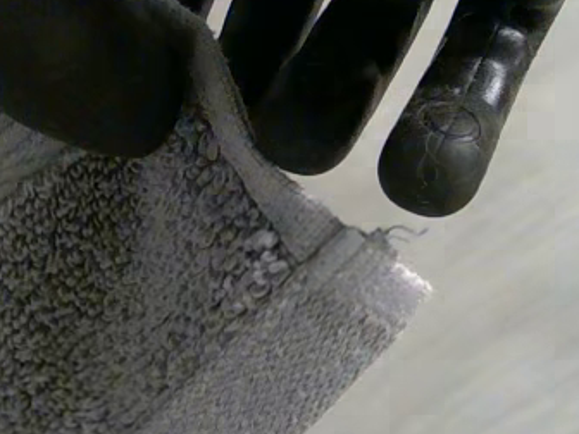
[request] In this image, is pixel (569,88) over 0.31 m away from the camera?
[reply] yes
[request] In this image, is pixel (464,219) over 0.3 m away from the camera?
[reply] yes
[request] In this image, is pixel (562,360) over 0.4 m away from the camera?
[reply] yes
